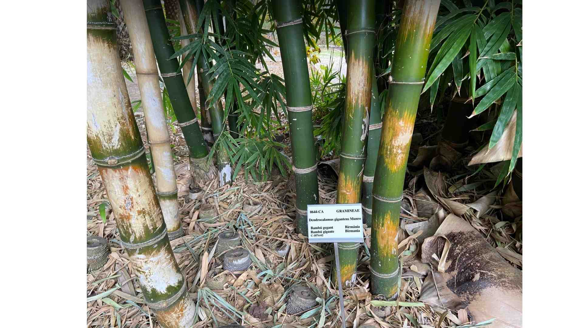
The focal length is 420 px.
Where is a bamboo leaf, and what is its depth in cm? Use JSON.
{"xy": [517, 131], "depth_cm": 126.4}
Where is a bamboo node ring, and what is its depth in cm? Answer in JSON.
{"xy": [119, 158], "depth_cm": 108.2}
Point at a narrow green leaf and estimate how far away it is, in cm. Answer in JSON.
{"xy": [473, 60], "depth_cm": 119.2}
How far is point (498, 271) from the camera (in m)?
1.483
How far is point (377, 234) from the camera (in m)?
1.449
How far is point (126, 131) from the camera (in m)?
1.088
